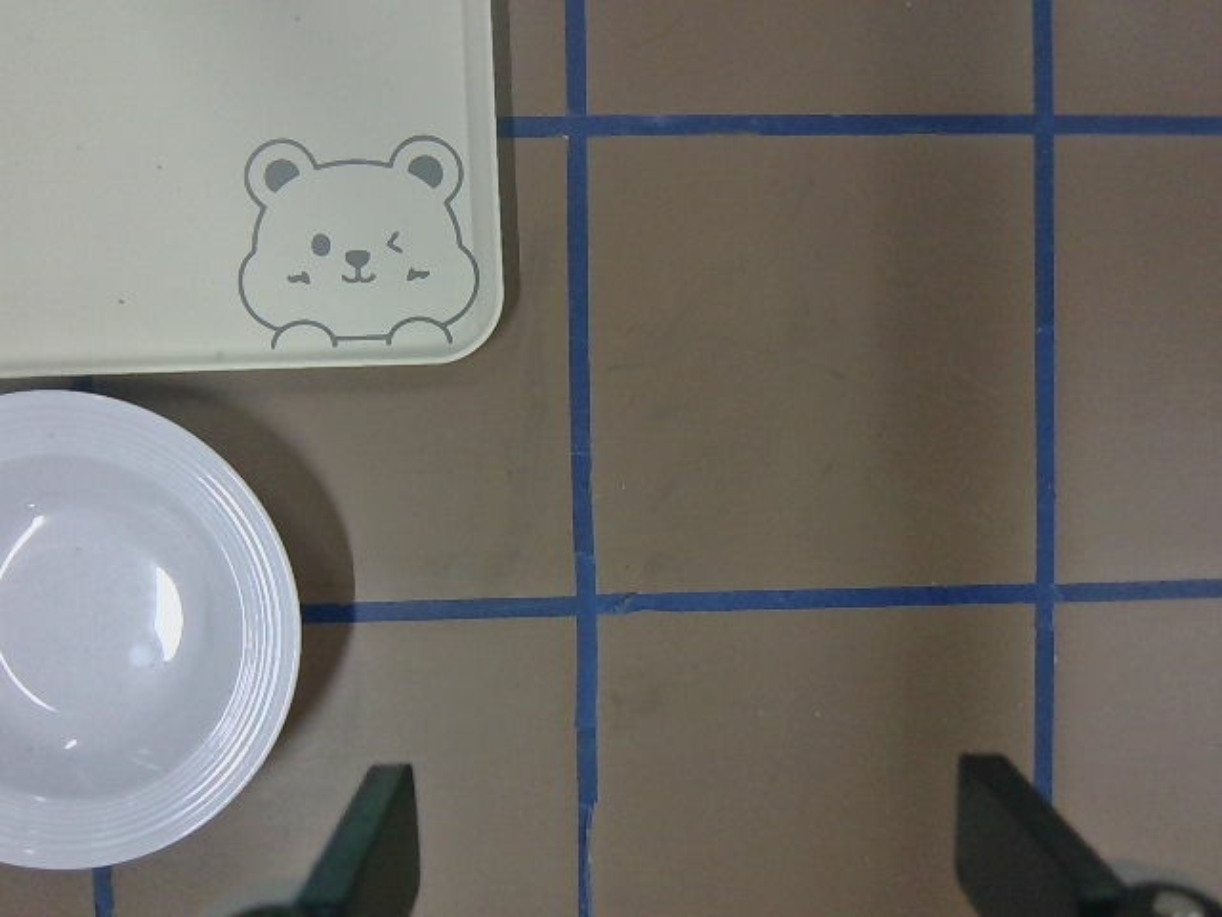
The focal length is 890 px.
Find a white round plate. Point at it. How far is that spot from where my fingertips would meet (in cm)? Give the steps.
Where the fingertips would meet: pixel (680, 778), depth ≈ 16.0 cm
White round plate: pixel (149, 619), depth ≈ 43.6 cm
Ahead = object depth - fingertip depth = 43.6 - 16.0 = 27.6 cm
Right of the fingertips ≈ -24.1 cm
Down from the fingertips ≈ 2.2 cm
Straight-line distance = √(ahead² + right² + down²) = √(27.6² + (-24.1)² + 2.2²) = 36.7 cm
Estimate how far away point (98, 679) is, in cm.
43.6
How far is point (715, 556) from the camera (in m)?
0.453
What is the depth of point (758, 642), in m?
0.457
